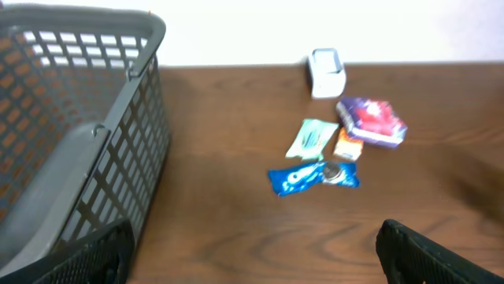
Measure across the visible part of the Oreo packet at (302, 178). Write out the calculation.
True size: about 18.3 cm
Opposite edges: (271, 182), (355, 172)
Apparent size = sqrt((355 - 271)^2 + (182 - 172)^2) = 85 px
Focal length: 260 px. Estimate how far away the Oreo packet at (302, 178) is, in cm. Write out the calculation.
Depth = focal length * true size / apparent size = 260 * 18.3 / 85 = 56.0 cm
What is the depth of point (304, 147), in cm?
58.4
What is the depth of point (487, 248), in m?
0.474
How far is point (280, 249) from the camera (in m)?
0.460
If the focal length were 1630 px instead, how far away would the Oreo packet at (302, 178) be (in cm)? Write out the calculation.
Depth = focal length * true size / apparent size = 1630 * 18.3 / 85 = 350.9 cm
